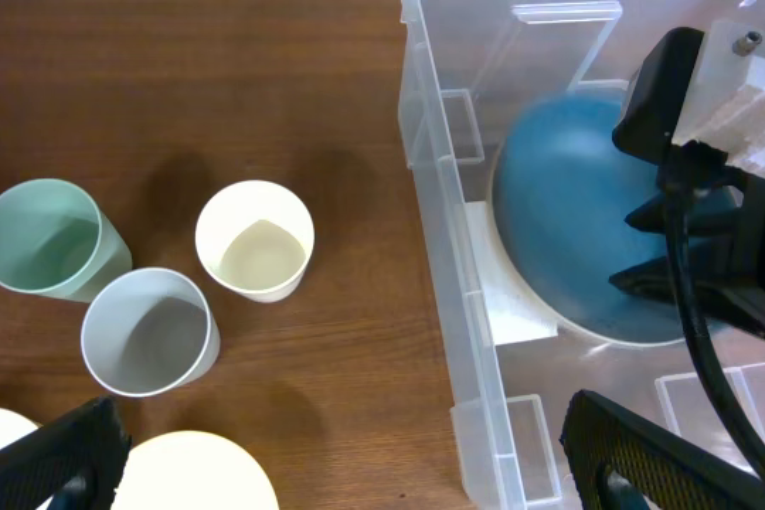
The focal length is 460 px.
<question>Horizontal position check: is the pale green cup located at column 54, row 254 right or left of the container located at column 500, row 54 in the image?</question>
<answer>left</answer>
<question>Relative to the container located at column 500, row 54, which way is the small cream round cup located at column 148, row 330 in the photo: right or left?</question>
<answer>left</answer>
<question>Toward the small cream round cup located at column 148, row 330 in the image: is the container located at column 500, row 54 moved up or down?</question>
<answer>down</answer>
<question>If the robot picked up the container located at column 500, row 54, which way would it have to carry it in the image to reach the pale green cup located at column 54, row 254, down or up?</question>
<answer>down</answer>
